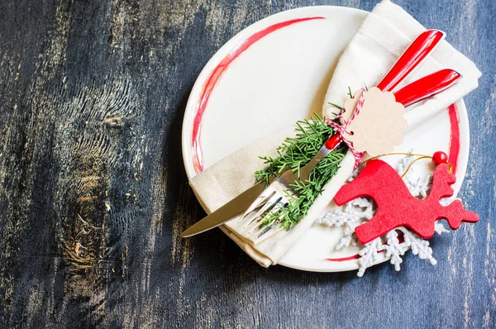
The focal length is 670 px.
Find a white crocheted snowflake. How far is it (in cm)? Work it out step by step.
Position in the image: (391, 237)
Opposite edges: (336, 245), (450, 199)
Span in the image = sqrt((450 - 336)^2 + (245 - 199)^2) = 123 px
Physical span ≈ 9.3 cm
Distance from the camera = focal length * physical span / span in the image = 670 * 9.3 / 123 = 50.7 cm
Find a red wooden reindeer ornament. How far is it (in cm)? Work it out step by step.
Position in the image: (402, 202)
Opposite edges: (336, 194), (478, 216)
Span in the image = sqrt((478 - 336)^2 + (216 - 194)^2) = 144 px
Physical span ≈ 10.7 cm
Distance from the camera = focal length * physical span / span in the image = 670 * 10.7 / 144 = 49.8 cm
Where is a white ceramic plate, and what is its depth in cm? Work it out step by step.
Position in the image: (288, 95)
Opposite edges: (209, 60), (457, 189)
Span in the image = sqrt((457 - 209)^2 + (189 - 60)^2) = 280 px
Physical span ≈ 22.0 cm
Distance from the camera = focal length * physical span / span in the image = 670 * 22.0 / 280 = 52.6 cm
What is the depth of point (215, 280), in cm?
54.3
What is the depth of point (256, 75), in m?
0.535
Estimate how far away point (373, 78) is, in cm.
51.5
